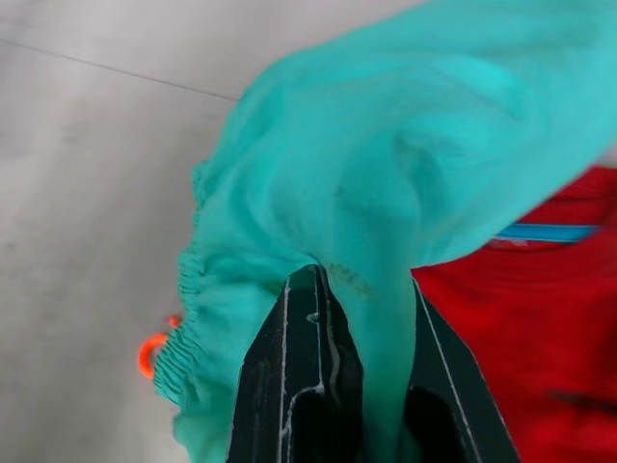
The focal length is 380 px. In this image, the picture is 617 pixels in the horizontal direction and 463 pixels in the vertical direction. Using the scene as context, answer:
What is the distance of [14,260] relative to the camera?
0.249 metres

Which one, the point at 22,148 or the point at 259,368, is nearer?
the point at 259,368

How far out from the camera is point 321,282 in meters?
0.068

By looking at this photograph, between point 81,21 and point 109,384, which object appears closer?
point 109,384

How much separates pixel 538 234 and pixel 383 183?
155mm

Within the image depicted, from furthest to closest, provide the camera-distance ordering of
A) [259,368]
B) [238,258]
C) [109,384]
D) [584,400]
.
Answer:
[109,384]
[584,400]
[238,258]
[259,368]

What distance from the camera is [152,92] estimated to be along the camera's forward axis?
0.898 feet

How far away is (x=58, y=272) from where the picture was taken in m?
0.243

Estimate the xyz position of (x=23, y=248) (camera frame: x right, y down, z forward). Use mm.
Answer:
(-190, 12, 251)

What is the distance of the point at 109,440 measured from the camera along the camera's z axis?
211mm

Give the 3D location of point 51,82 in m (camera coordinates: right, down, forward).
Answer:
(-0.196, -0.114, 0.287)

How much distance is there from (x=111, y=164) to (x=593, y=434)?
0.306m

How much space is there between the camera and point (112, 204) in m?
0.251

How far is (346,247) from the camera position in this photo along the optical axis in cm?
6.7

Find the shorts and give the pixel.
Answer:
(386,192)

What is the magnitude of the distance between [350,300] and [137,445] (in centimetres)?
20.4

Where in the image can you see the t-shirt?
[540,329]

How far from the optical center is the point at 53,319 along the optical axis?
234 millimetres
